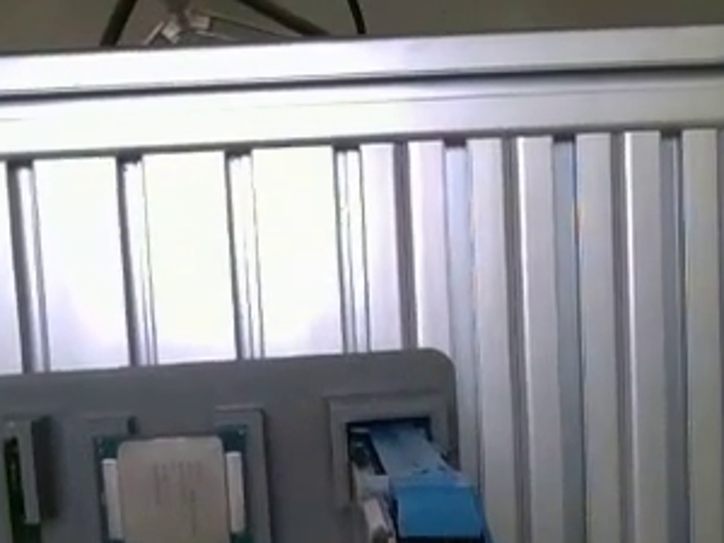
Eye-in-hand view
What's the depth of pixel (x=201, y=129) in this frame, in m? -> About 0.350 m
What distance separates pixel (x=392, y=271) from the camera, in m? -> About 0.353 m
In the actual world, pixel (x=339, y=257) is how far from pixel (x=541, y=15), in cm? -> About 88.7 cm
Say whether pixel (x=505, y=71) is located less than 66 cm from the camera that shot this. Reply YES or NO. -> YES
